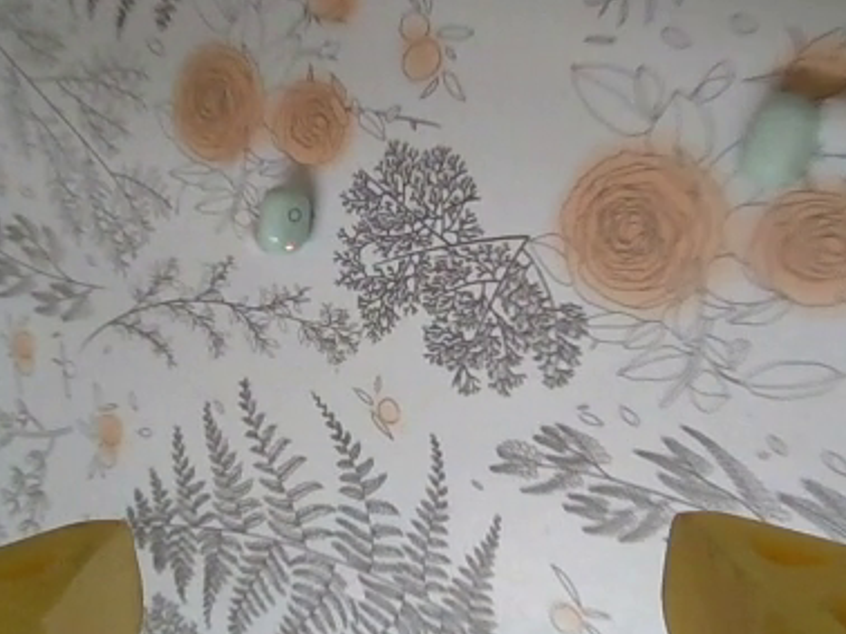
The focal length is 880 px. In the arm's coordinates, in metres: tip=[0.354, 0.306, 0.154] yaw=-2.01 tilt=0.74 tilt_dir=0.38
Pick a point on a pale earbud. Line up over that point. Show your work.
Pale earbud: pixel (285, 213)
Where the gripper would land: (716, 386)
Offset right in the picture ~ -0.125 m
Offset up in the picture ~ 0.046 m
Picture right, in the arm's axes = (cos(yaw), sin(yaw)) = (cos(-2.01), sin(-2.01)) = (-0.425, -0.905)
Picture up, in the arm's axes = (-sin(yaw), cos(yaw)) = (0.905, -0.425)
Move = offset right * picture right + offset up * picture up = -0.125 * (-0.425, -0.905) + 0.046 * (0.905, -0.425) = (0.095, 0.094) m
New position = tip + move = (0.354, 0.306) + (0.095, 0.094) = (0.449, 0.400) m
Distance to move = sqrt(0.095**2 + 0.094**2) = 0.134 m
Already lined up (within 0.02 m)? 0.134 >= 0.02, so no
